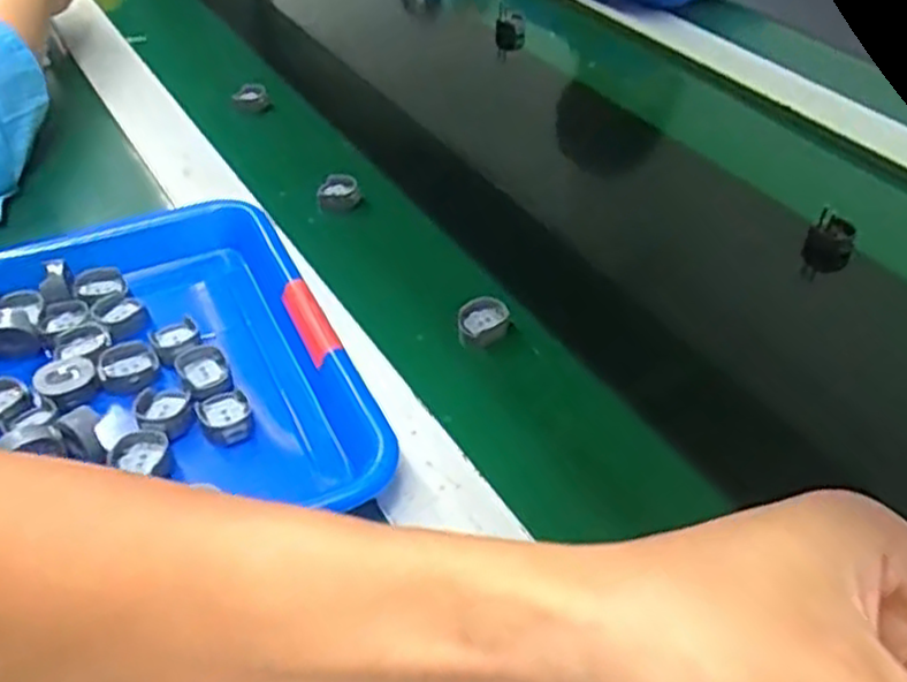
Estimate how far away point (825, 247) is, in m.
0.531
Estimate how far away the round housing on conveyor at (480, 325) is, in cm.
48.4
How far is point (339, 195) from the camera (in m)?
0.571
